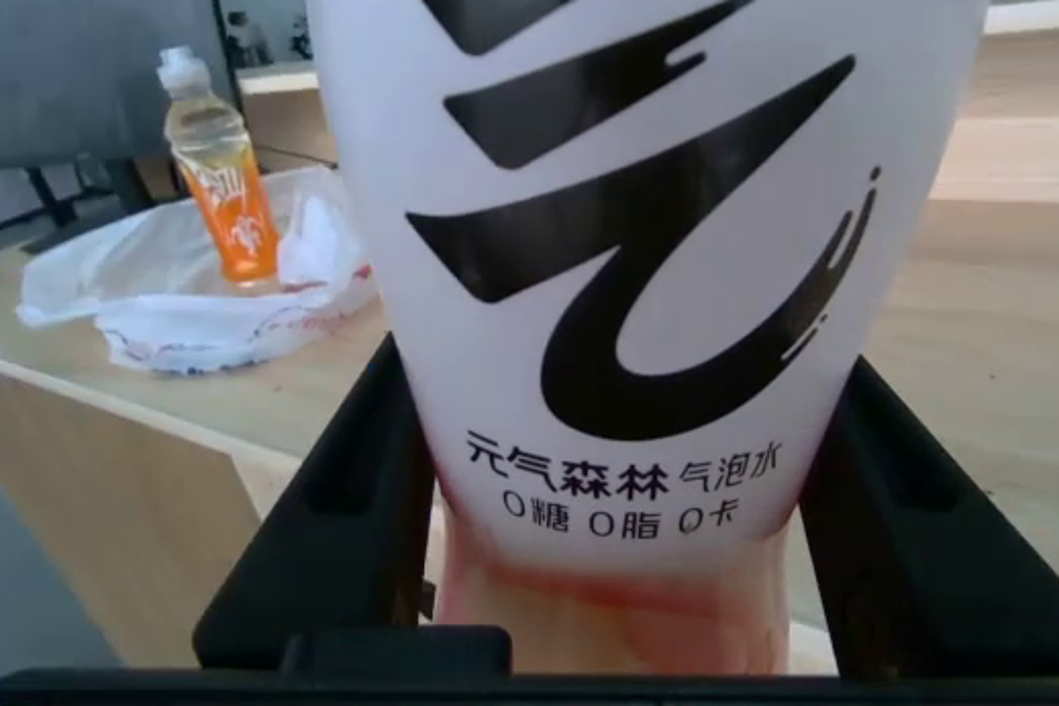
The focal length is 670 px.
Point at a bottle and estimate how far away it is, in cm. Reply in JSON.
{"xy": [207, 135], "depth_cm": 59.4}
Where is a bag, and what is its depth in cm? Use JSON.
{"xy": [135, 276], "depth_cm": 66.4}
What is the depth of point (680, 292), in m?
0.064
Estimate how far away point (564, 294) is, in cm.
6.5
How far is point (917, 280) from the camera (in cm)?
48.7
